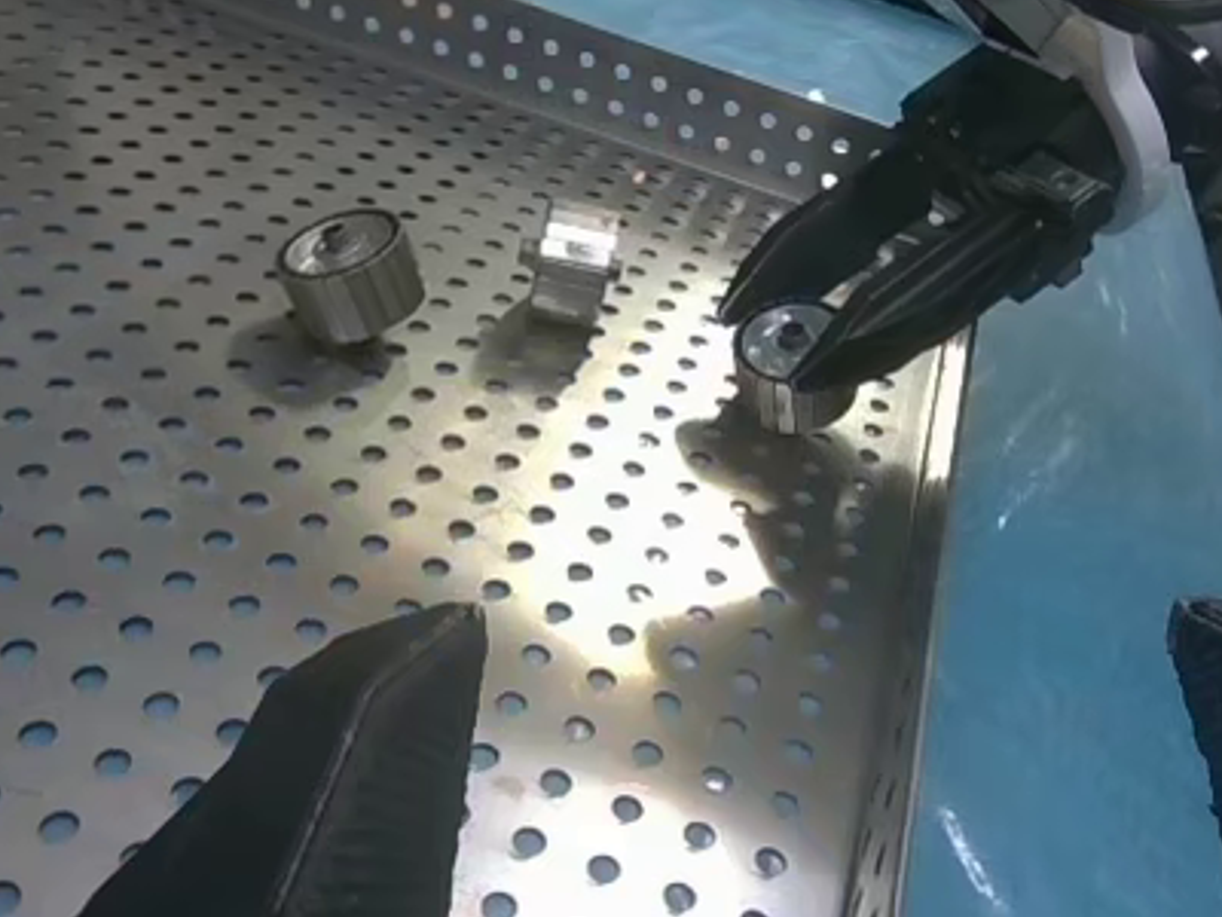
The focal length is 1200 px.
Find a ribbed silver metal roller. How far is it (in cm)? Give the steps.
Location: (349, 273)
Endpoints: (294, 304), (410, 251)
Span in pixels = sqrt((410 - 294)^2 + (304 - 251)^2) = 128 px
Real span ≈ 3.2 cm
Depth = focal length * real span / span in pixels = 1200 * 3.2 / 128 = 30.0 cm
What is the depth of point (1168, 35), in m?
0.281
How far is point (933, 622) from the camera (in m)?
0.242
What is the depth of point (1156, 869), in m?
0.232
